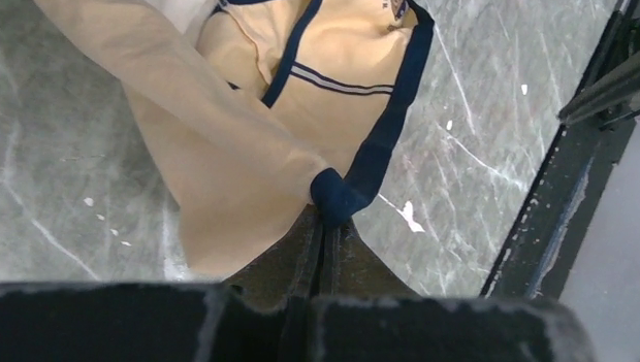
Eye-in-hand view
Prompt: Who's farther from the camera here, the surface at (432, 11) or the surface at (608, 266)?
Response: surface at (608, 266)

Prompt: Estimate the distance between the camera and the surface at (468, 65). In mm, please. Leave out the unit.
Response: 364

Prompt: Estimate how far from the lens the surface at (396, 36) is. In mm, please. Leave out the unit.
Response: 286

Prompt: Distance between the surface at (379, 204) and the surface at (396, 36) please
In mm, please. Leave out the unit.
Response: 123

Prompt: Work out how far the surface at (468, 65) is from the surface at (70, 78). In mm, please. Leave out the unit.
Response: 288

